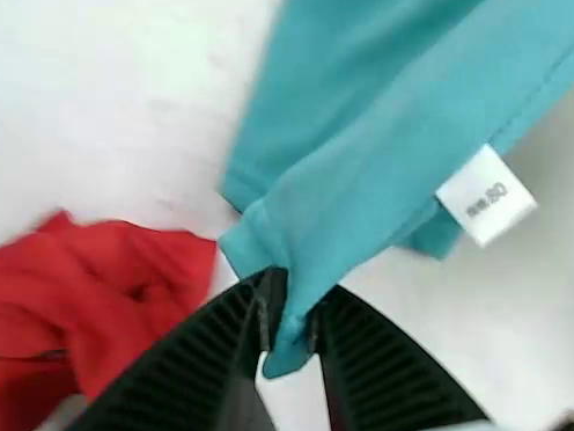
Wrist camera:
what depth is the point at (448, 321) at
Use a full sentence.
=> The distance between the lens and the point at (448, 321) is 0.262 meters.
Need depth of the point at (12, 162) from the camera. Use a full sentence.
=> From where the picture was taken, the point at (12, 162) is about 0.296 meters away.
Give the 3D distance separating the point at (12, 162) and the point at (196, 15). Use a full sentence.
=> The distance from the point at (12, 162) to the point at (196, 15) is 0.132 meters.
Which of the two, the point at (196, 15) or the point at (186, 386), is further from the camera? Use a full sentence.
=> Looking at the point at (196, 15) and the point at (186, 386), the one further back is the point at (196, 15).
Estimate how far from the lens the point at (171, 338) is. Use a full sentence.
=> The z-distance from the camera to the point at (171, 338) is 0.104 meters.
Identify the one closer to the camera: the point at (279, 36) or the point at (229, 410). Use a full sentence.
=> Of the two, the point at (279, 36) and the point at (229, 410), the one nearest the camera is the point at (229, 410).
